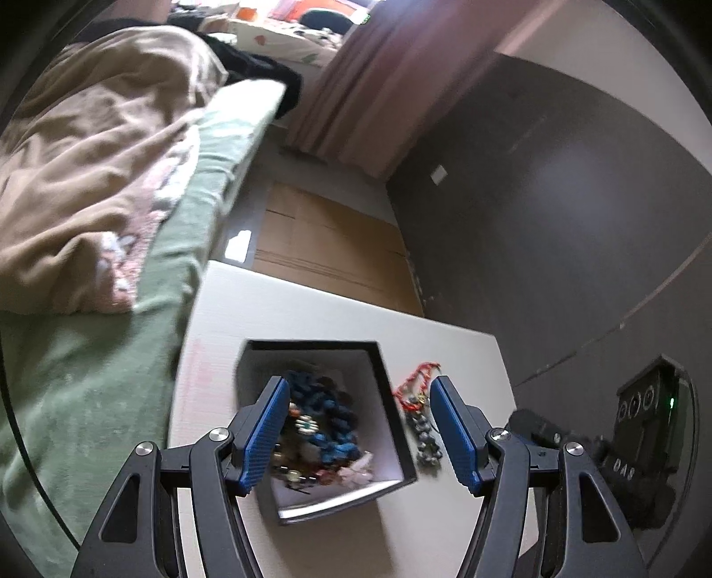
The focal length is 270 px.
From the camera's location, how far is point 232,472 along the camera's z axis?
0.207 ft

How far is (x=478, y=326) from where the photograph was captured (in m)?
0.860

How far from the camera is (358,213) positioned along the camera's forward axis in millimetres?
1300

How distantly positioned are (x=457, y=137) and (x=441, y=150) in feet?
0.395

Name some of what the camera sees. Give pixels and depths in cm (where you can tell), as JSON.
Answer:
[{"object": "bed", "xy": [89, 378]}, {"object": "white tabletop", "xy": [312, 320], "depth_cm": 26.7}, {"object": "curtain", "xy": [378, 89], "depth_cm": 106.1}, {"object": "grey bead string", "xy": [425, 438]}, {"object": "black open box", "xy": [392, 400], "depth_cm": 19.6}, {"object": "tan blanket", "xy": [89, 134]}]

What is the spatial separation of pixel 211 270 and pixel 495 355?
0.416m

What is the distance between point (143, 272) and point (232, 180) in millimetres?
266

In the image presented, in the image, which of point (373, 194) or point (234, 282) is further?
point (373, 194)

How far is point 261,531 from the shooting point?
0.450 feet

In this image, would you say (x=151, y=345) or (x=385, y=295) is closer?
(x=151, y=345)

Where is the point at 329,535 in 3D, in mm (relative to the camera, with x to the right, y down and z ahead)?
(-22, 176, 158)

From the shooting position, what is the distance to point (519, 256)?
2.498ft

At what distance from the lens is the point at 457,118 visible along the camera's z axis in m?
1.108

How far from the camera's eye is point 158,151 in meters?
0.239

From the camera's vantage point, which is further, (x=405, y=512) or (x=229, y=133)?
(x=229, y=133)

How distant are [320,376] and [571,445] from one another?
0.179 m

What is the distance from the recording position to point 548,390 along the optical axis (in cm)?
59.0

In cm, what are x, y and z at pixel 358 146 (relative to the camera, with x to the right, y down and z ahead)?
(0.4, -92.1, 136.4)
